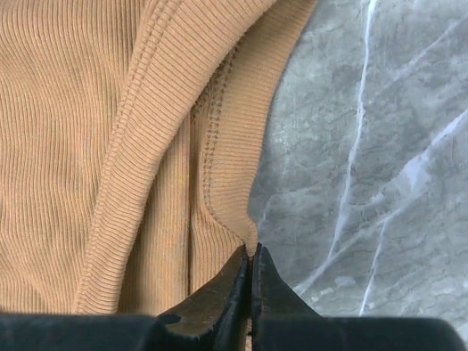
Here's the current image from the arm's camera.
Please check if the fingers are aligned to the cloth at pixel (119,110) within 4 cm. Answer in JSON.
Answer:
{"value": false}
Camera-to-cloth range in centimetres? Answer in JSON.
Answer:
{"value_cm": 12.3}
